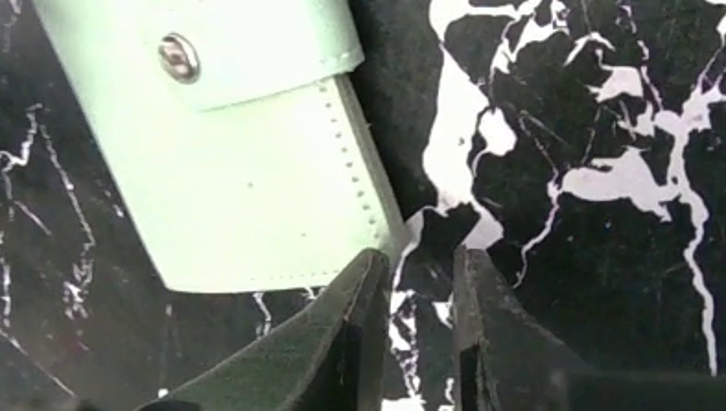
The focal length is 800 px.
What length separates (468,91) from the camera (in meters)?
0.14

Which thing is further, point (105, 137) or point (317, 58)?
point (105, 137)

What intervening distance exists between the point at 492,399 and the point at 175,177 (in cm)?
11.5

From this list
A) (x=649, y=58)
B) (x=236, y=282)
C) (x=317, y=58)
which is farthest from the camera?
(x=236, y=282)

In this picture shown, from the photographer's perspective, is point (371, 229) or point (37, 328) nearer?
point (371, 229)

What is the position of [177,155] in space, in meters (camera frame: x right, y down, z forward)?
(-0.038, -0.011, 0.172)

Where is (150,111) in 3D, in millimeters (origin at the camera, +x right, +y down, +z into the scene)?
(-44, -20, 171)

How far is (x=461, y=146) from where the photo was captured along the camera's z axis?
146 mm

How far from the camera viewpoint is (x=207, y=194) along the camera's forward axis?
0.17m

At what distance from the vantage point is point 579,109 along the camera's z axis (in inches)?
5.02

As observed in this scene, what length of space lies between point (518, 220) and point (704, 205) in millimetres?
35

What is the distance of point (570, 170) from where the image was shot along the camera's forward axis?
0.13 metres

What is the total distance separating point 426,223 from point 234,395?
0.08m

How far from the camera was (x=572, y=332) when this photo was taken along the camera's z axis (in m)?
0.15

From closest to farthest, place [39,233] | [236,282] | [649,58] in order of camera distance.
[649,58] → [236,282] → [39,233]

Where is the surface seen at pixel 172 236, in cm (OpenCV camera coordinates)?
(-4.3, 0.7, 18.8)

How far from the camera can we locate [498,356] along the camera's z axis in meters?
0.09

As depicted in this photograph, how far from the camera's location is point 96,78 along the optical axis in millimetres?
178

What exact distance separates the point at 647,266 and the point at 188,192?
9.7cm

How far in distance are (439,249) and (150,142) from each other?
67 millimetres

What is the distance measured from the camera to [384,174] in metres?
0.16

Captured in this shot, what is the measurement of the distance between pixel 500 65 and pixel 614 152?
2.4 cm

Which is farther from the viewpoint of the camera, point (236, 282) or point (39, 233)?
point (39, 233)
